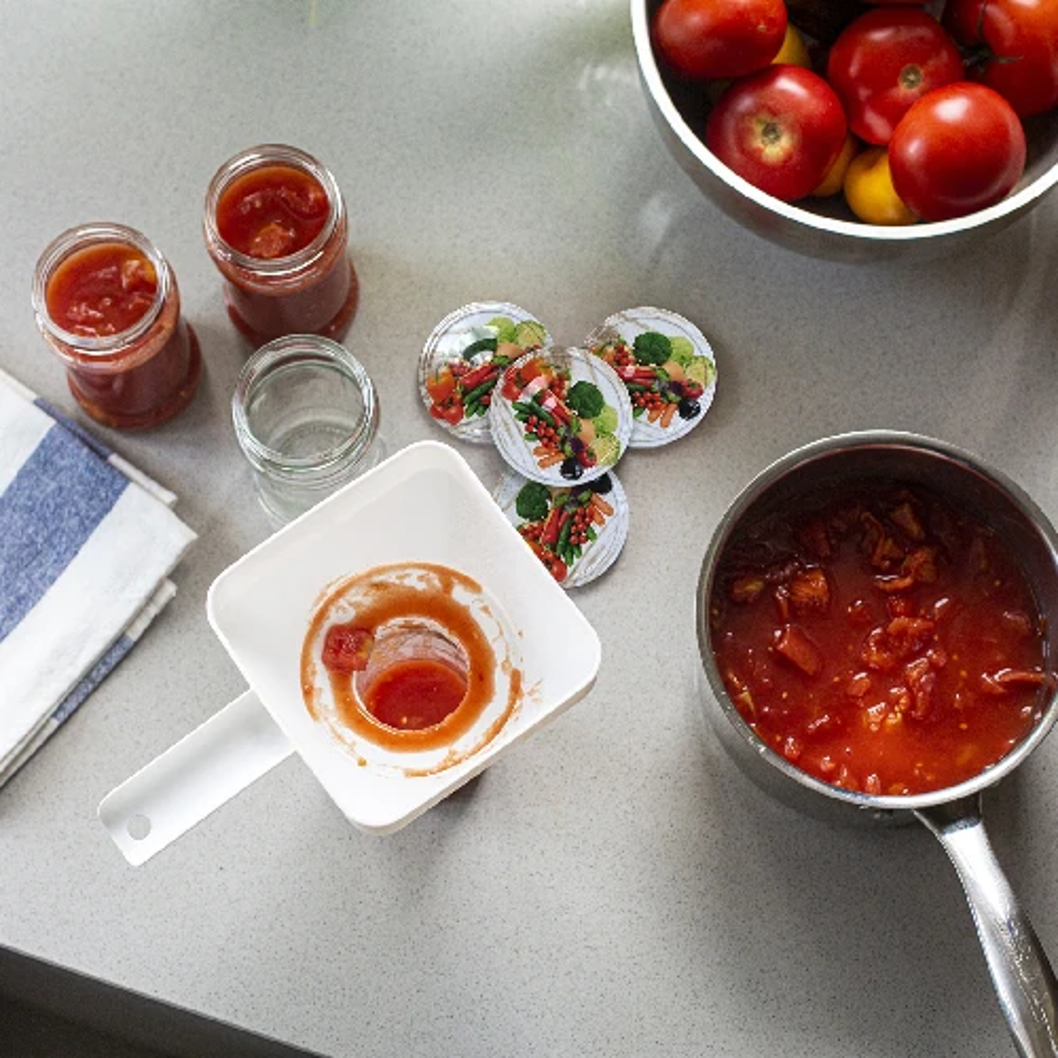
1. What is the distance between the camera and the white plastic funnel at [278, 625]? Answer in inches. Return JSON.
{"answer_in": 43}
2. How far does the empty glass jar at [305, 422] lie from the point of view of this shot? Answer in inches. Return JSON.
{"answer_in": 47}
3. Judging from the image, how far is the vegetable pattern lid at [561, 417] from the white plastic funnel at [278, 625]? Answer in inches. Return JSON.
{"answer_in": 7}
4. the depth at the vegetable pattern lid at [561, 417]? Answer in inches. Return JSON.
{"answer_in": 47}
5. Depth of the red tomato at [889, 68] from the viewer? Answer in inches. Return JSON.
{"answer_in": 44}
